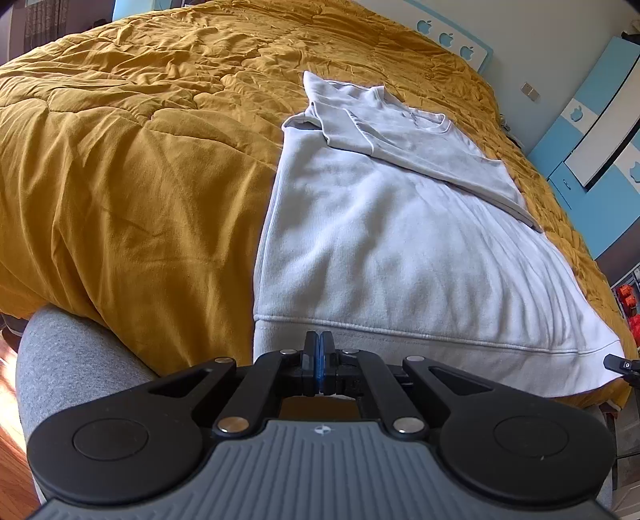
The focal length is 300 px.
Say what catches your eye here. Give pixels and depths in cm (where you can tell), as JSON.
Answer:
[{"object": "white sweatshirt", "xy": [400, 239], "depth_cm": 20.7}, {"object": "white headboard", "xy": [452, 38], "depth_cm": 140.0}, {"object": "blue wardrobe", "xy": [600, 132]}, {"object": "mustard quilted bedspread", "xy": [140, 159], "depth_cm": 15.6}]

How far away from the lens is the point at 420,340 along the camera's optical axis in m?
0.174

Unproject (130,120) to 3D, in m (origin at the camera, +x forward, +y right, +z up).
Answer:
(0.171, -0.144, 0.111)

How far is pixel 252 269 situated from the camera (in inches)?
6.37

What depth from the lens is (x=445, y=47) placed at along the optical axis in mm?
1452

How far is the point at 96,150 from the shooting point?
5.61 inches

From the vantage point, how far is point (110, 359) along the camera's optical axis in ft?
0.477

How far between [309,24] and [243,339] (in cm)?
152.6

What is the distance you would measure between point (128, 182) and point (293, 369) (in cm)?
14.8

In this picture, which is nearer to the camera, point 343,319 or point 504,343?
point 343,319

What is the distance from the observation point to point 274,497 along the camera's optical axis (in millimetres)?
38

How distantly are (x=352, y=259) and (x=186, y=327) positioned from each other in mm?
104

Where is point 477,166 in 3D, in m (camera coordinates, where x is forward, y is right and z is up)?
(0.462, 0.280, 0.181)

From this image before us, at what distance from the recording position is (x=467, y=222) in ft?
0.905

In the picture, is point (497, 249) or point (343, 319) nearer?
point (343, 319)

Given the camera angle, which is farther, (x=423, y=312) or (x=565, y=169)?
(x=565, y=169)

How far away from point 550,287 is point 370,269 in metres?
0.247

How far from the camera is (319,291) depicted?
162mm
